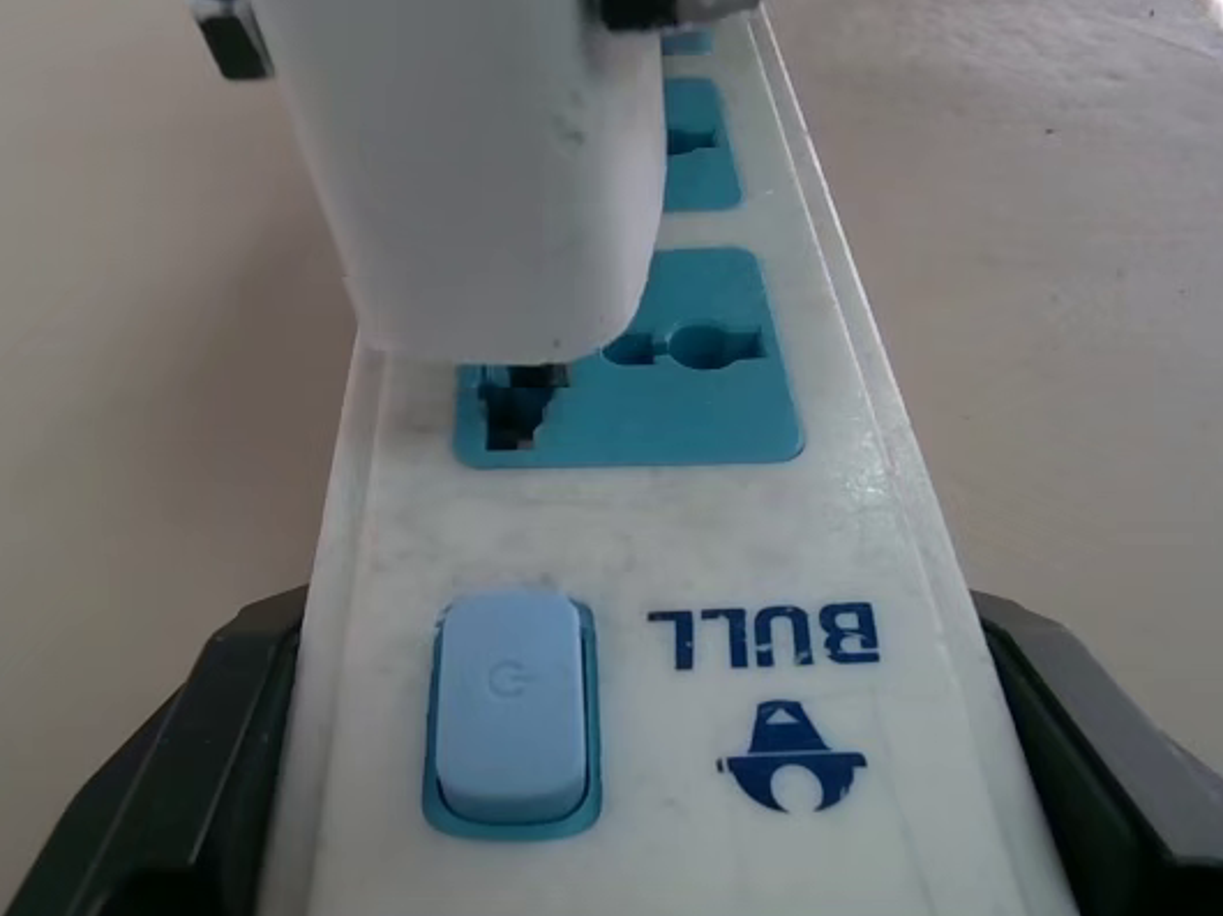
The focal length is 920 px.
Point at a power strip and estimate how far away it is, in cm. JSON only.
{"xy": [857, 898], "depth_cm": 6.2}
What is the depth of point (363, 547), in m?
0.083
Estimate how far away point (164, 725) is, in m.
0.071
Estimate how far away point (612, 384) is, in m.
0.091
